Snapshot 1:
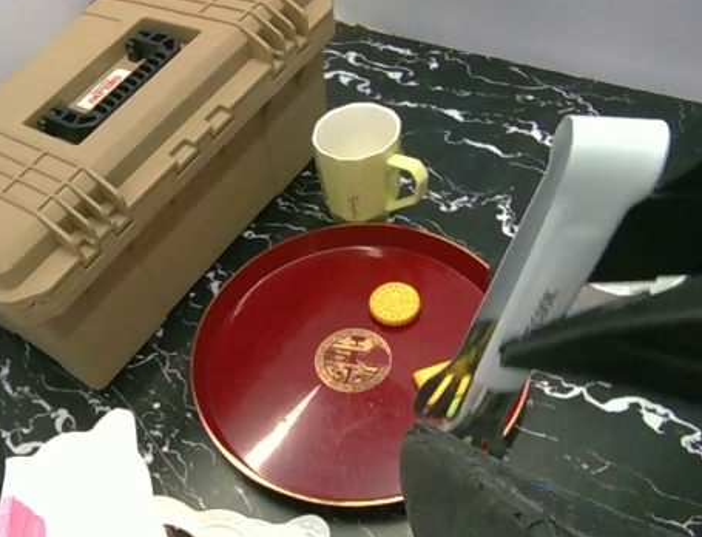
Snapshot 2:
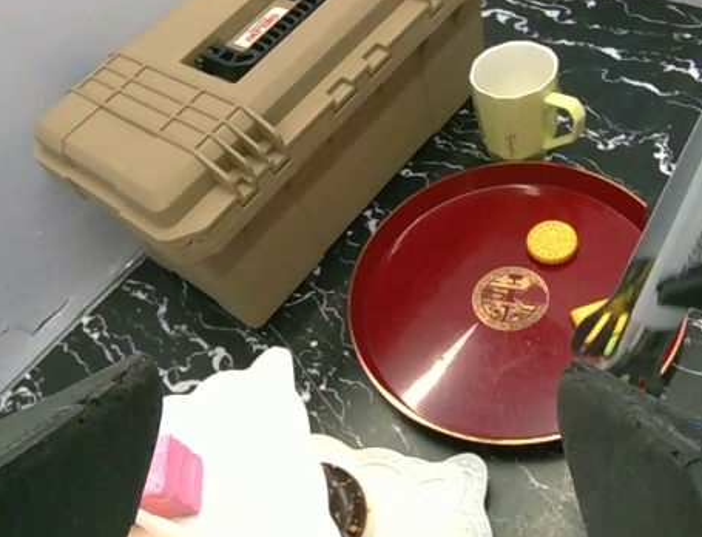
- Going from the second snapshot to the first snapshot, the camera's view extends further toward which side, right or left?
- Right.
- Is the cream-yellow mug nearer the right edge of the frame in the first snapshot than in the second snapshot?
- No.
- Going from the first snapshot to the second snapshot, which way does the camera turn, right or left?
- Left.
